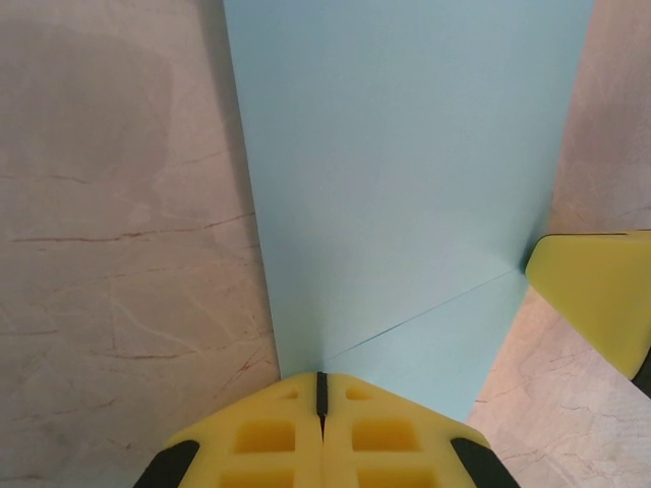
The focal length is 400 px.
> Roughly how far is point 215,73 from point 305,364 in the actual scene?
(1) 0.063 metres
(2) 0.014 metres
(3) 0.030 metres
1
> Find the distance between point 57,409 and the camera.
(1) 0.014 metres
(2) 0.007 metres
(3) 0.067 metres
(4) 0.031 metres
3
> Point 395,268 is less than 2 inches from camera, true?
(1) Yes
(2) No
2
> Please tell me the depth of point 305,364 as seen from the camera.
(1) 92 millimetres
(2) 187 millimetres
1
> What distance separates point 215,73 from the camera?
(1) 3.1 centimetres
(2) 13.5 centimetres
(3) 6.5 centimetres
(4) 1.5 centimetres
3
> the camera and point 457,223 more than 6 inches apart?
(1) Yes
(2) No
2
